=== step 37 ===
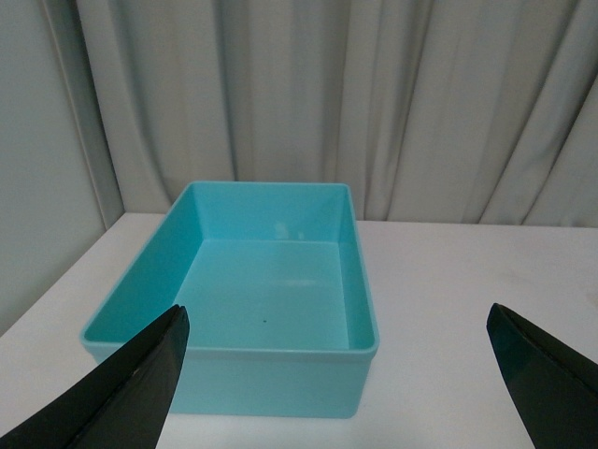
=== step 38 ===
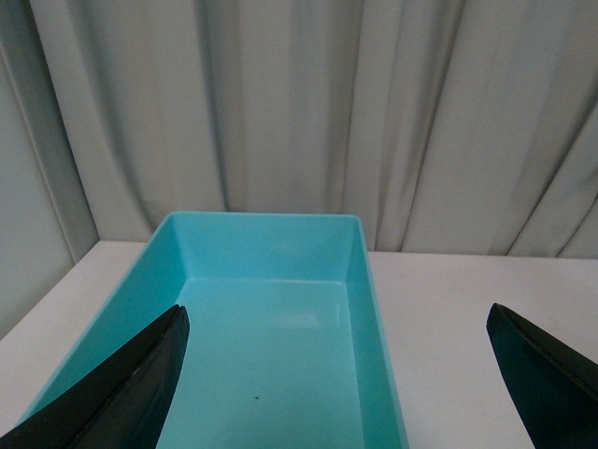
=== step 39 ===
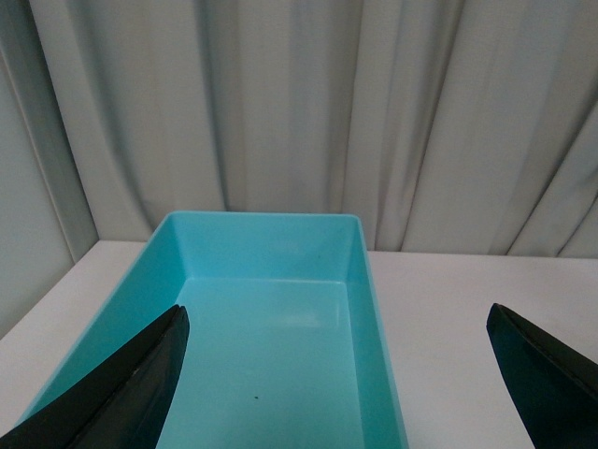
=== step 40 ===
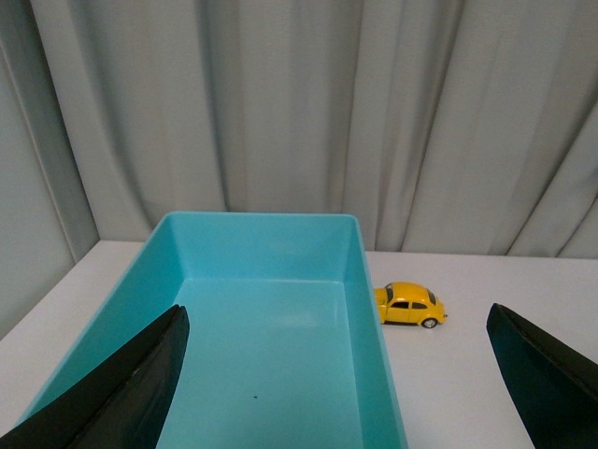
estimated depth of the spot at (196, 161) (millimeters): 504
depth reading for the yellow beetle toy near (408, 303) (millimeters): 435
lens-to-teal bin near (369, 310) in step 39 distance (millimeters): 333
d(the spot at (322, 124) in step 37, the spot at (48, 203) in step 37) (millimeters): 398
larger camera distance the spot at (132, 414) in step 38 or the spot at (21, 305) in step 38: spot at (21, 305) in step 38
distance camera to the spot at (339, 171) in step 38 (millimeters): 517
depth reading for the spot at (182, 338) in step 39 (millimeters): 98
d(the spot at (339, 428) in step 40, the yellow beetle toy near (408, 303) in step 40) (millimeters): 165
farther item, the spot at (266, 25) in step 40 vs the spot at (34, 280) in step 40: spot at (34, 280) in step 40
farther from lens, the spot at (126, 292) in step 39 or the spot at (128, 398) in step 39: spot at (126, 292) in step 39
